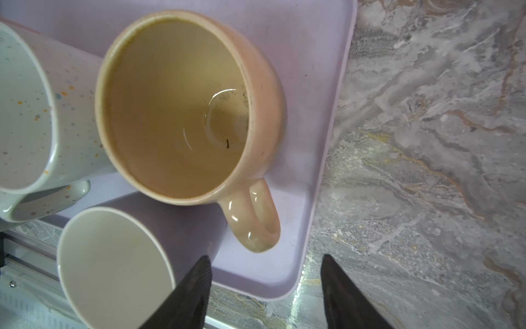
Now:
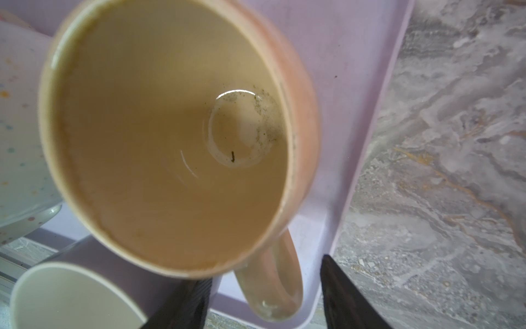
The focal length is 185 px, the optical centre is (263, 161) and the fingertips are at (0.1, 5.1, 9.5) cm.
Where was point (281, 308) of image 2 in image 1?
[261, 239]
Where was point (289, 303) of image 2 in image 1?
[268, 238]
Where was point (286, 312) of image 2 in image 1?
[266, 243]
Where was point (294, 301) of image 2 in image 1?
[273, 237]
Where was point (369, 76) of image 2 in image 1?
[331, 73]
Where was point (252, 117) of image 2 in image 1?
[242, 111]
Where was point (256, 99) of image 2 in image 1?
[244, 96]
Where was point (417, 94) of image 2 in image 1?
[371, 85]
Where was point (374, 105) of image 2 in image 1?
[334, 95]
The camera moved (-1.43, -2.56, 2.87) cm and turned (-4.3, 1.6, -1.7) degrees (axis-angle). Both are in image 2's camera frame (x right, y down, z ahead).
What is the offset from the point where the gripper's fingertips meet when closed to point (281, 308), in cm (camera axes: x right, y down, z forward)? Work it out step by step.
In image 1: (261, 239)
Lens distortion: small
Corrected for the turn = (261, 239) rotated by (4.3, -1.6, 1.7) degrees = (254, 223)
Disparity in y = 223 − 308 = -85 px
Pixels from centre = 223 − 161 = 62 px
Depth = (focal length × move down − pixels from centre × move ahead) ÷ disparity = (185 × (-2.56) − 62 × 2.87) ÷ (-85) = (-473.6 − 177.94) ÷ (-85) = -651.54 ÷ (-85) = 7.7 cm
Right of the camera ≈ 0.8 cm
Down from the camera ≈ 5.7 cm
From the fingertips = (right, down, depth) − fingertips = (0.8, 5.7, 7.7) − (0.1, 5.1, 9.5) = (0.7, 0.6, -1.8) cm
Between the fingers? yes
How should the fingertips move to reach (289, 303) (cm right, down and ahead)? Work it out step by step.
In image 1: (268, 238)
Lens distortion: small
Corrected for the turn = (268, 238) rotated by (4.3, -1.6, 1.7) degrees = (261, 222)
Disparity in y = 222 − 303 = -81 px
Pixels from centre = 222 − 161 = 61 px
Depth = (focal length × move down − pixels from centre × move ahead) ÷ disparity = (185 × (-2.56) − 61 × 2.87) ÷ (-81) = (-473.6 − 175.07) ÷ (-81) = -648.67 ÷ (-81) = 8.0 cm
Right of the camera ≈ 1.1 cm
Down from the camera ≈ 5.8 cm
From the fingertips = (right, down, depth) − fingertips = (1.1, 5.8, 8.0) − (0.1, 5.1, 9.5) = (1.0, 0.7, -1.5) cm
Between the fingers? yes
